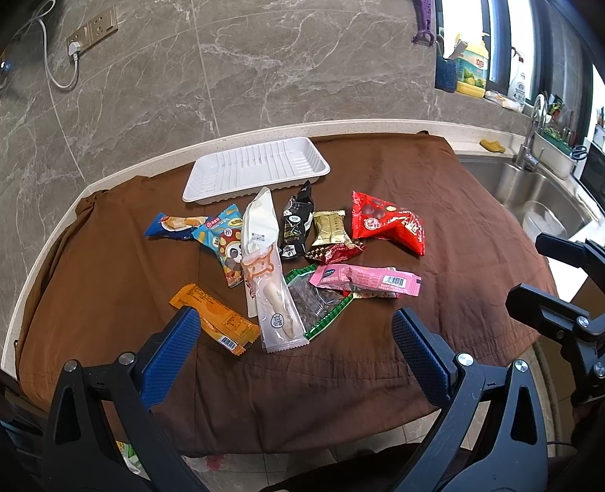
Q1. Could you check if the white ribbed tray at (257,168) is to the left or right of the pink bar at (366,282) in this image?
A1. left

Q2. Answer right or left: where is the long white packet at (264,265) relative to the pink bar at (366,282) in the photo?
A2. left

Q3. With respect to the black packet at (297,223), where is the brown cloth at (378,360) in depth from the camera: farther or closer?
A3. closer

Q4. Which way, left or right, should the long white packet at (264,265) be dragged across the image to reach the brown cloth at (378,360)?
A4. right

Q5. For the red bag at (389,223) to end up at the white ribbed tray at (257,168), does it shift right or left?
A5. left

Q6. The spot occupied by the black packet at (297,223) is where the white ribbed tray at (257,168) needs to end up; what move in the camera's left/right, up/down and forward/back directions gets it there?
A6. 88 millimeters to the right, 142 millimeters down, 186 millimeters back

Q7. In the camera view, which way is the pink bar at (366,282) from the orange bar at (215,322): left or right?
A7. right

